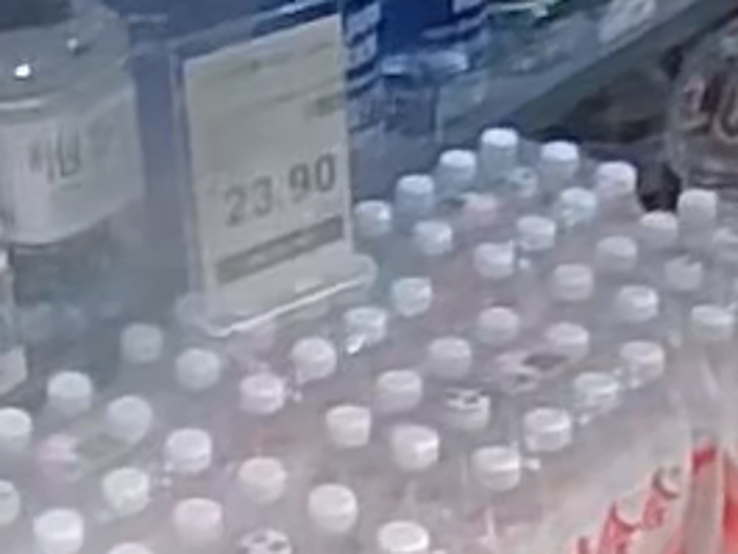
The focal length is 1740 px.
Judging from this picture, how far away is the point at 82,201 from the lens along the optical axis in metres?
1.241

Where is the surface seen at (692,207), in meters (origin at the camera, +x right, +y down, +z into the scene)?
(0.257, -0.055, 1.426)

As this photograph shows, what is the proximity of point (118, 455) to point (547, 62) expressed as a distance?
69.2 centimetres

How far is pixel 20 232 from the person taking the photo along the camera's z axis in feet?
4.010

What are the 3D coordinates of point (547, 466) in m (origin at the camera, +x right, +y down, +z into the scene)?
(0.114, 0.122, 1.134)

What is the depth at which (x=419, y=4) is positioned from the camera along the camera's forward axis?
150.2 centimetres

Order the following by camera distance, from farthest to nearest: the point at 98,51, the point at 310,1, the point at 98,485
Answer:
the point at 310,1 > the point at 98,51 > the point at 98,485

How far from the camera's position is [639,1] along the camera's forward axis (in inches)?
69.60

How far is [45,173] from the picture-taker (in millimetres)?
1219

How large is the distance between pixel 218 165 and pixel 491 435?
26.9 centimetres

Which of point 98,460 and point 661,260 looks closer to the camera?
point 98,460

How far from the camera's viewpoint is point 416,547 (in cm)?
104.8

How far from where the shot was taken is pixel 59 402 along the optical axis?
1.196 meters

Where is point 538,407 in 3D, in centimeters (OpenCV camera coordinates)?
(11.3, 8.7, 117.2)

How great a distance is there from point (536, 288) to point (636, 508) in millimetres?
198

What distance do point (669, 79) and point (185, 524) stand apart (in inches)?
39.09

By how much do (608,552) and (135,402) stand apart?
0.340 metres

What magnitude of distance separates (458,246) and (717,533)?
0.949ft

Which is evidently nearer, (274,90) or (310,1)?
(274,90)

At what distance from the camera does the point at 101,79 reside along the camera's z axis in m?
1.239

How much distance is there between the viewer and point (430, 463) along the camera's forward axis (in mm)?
1151

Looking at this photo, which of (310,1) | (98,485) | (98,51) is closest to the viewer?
(98,485)

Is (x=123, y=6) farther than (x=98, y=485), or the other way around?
(x=123, y=6)
